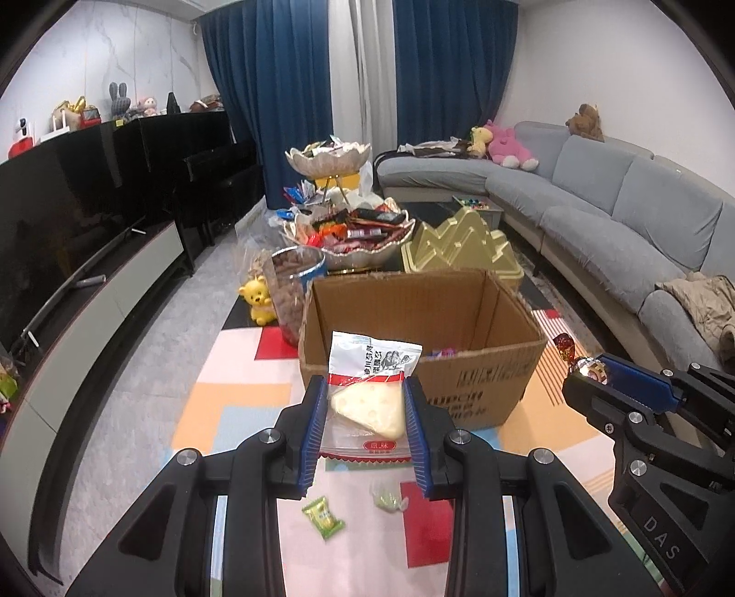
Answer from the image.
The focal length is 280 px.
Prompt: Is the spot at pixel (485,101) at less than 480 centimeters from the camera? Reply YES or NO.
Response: YES

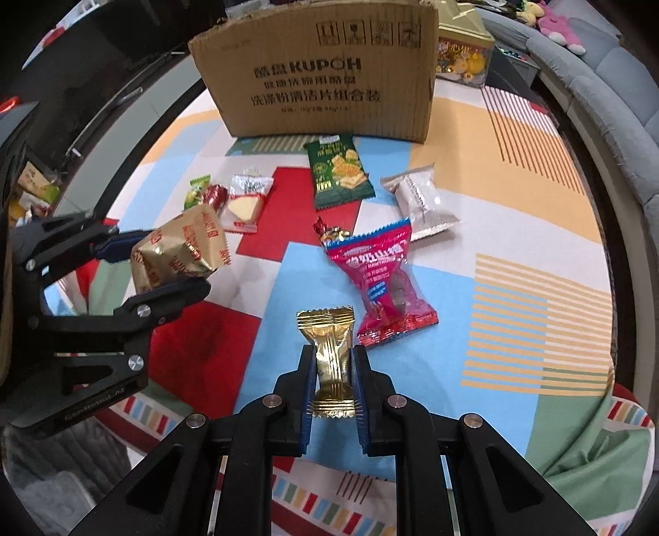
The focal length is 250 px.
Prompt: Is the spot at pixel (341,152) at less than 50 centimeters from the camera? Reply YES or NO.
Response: YES

